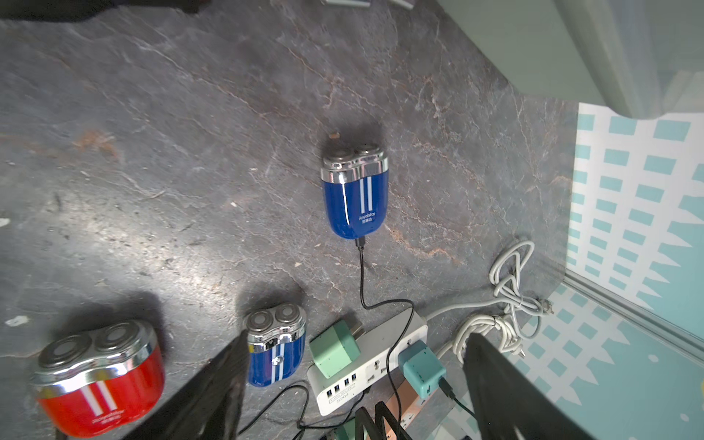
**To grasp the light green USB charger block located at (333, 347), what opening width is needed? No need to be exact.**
~2 inches

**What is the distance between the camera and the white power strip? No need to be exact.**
~11 inches

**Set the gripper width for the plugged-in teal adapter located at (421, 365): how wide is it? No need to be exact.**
~2 inches

